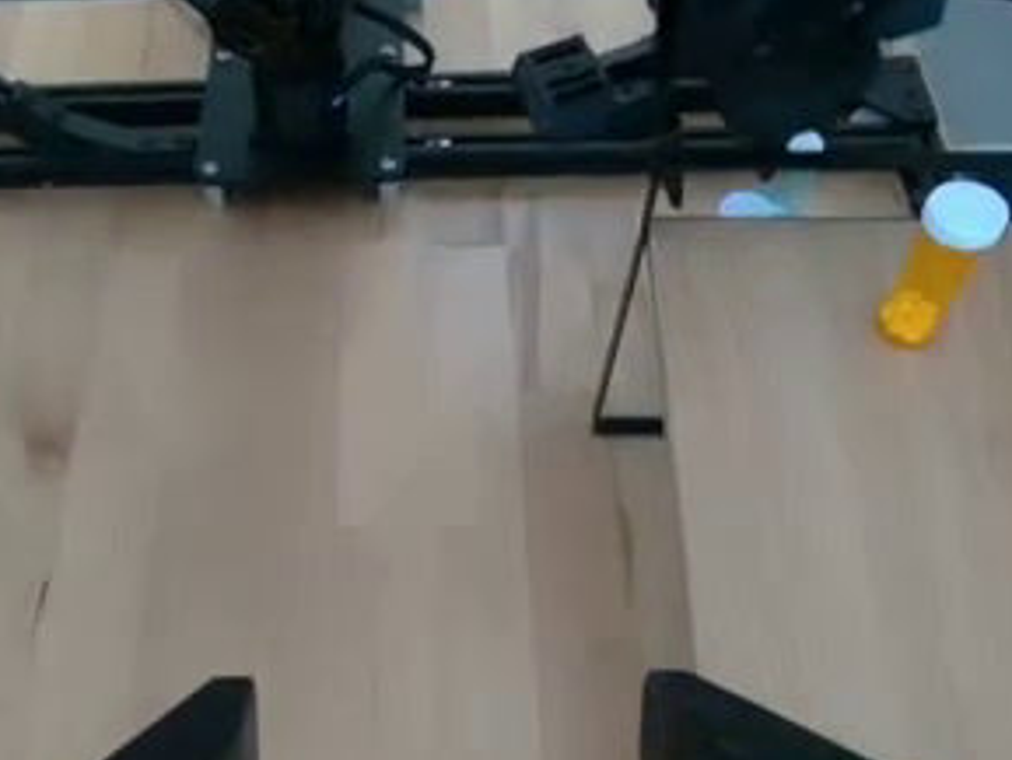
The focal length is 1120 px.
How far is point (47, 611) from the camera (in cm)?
55.2
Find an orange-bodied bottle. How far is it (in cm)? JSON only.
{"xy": [964, 211], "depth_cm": 37.5}
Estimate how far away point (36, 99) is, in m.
0.669
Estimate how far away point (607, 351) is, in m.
0.617
